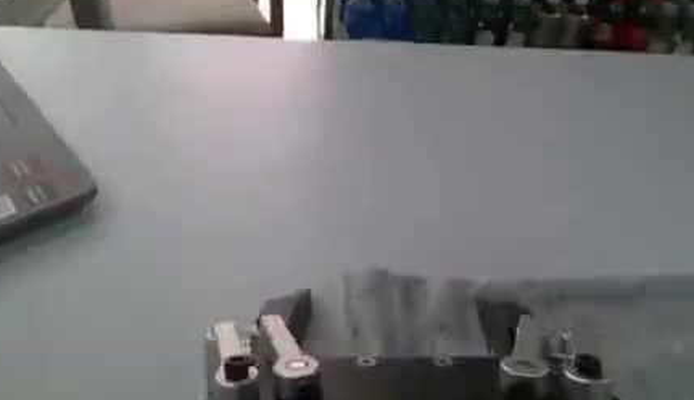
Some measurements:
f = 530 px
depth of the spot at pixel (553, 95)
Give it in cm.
38.8
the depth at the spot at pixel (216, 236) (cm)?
25.9
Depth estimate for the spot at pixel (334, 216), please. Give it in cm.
27.4
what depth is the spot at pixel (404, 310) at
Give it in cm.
23.2
